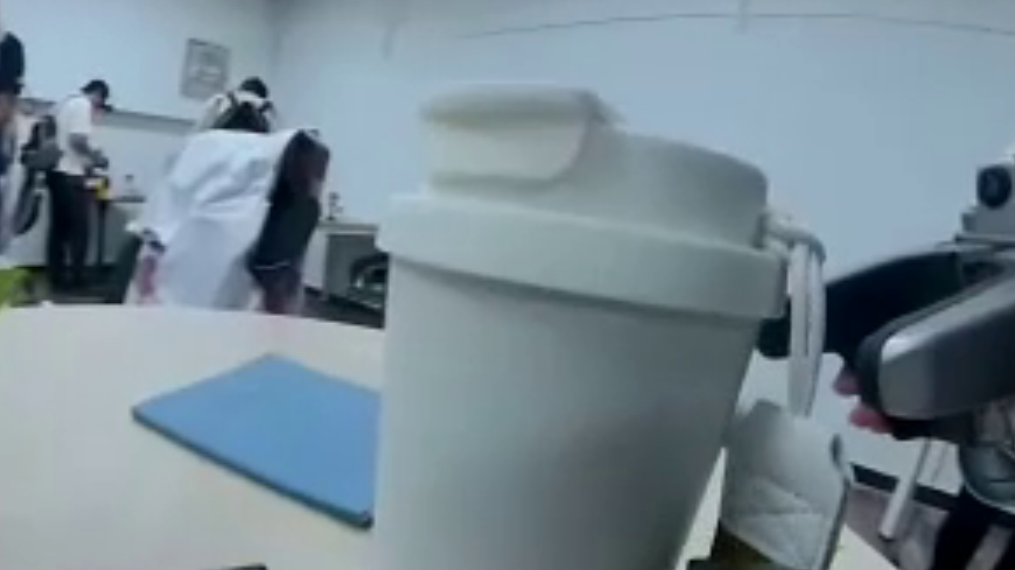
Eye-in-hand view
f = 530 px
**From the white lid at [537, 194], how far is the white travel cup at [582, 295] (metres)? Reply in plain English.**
The distance from the white lid at [537, 194] to the white travel cup at [582, 295] is 0.018 m.

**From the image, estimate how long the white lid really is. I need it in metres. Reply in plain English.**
The real-world length of the white lid comes to approximately 0.061 m.

